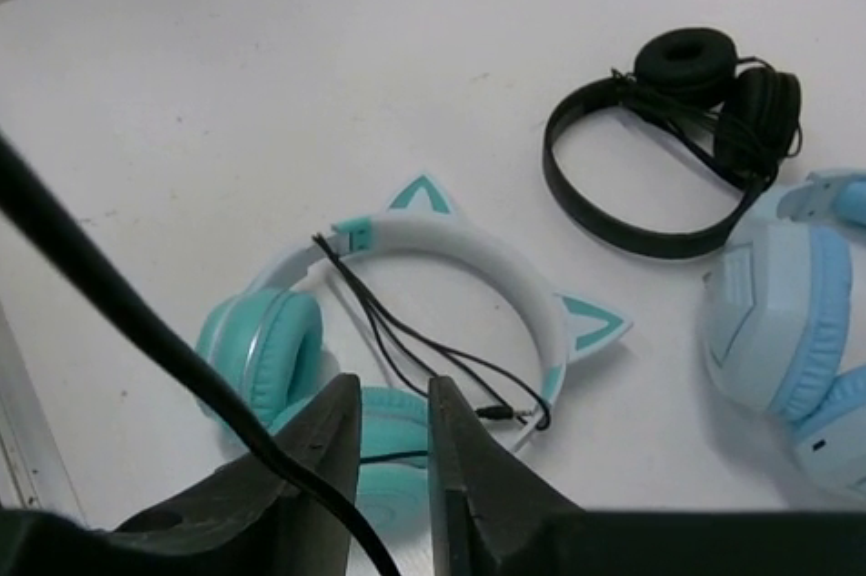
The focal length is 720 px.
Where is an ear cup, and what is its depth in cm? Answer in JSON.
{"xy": [817, 355], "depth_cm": 32.8}
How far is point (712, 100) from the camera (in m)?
0.484
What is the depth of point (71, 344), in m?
0.438
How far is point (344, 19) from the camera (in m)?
0.582
